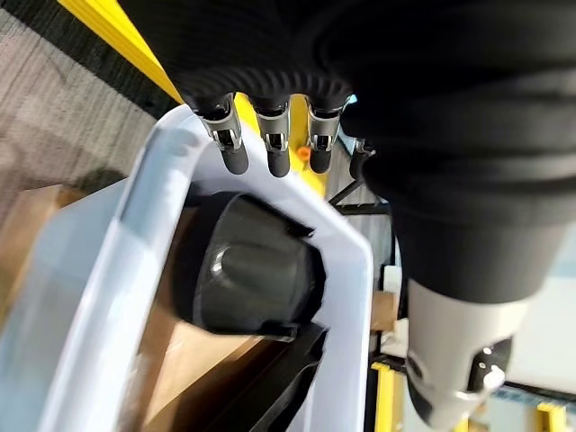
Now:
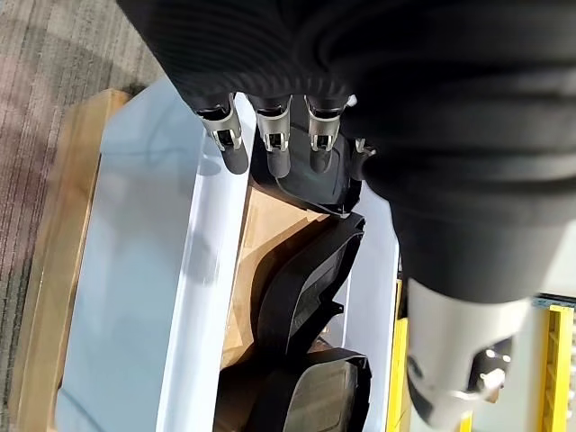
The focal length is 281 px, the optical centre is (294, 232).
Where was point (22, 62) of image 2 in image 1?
out of view
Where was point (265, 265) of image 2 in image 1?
[187, 417]
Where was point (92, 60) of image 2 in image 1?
[60, 146]
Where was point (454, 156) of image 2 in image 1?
on the gripper
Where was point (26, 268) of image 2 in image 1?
out of view
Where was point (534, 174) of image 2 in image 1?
on the gripper
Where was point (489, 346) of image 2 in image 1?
on the gripper
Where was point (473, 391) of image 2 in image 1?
on the gripper
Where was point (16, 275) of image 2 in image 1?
out of view
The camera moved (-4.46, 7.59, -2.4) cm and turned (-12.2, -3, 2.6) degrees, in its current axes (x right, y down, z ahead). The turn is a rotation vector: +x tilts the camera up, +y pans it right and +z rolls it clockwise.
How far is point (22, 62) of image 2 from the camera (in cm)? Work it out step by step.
In image 1: out of view, so can't triangulate
Estimated depth: about 48.5 cm
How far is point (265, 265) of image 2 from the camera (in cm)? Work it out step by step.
In image 1: (187, 417)
Lens distortion: small
Without the rotation = (187, 417) rotated by (12.2, 3, -2.6) degrees = (220, 342)
Shift in y = 342 - 265 = 77 px
Pixels from centre = 342 - 232 = 110 px
Depth = (focal length * move down - pixels from centre * move ahead) / shift = (281 * 7.59 - 110 * (-2.4)) / 77 = (2132.79 - (-264)) / 77 = 2396.79 / 77 = 31.1 cm
